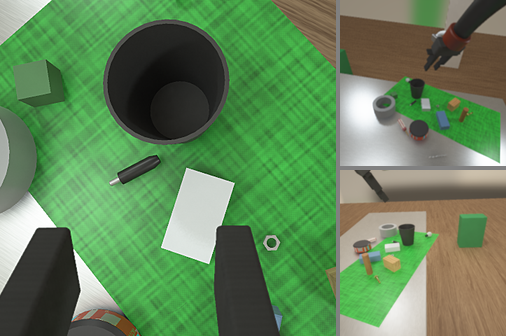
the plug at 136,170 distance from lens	34.4 cm
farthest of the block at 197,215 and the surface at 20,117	the surface at 20,117
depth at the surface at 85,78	36.8 cm
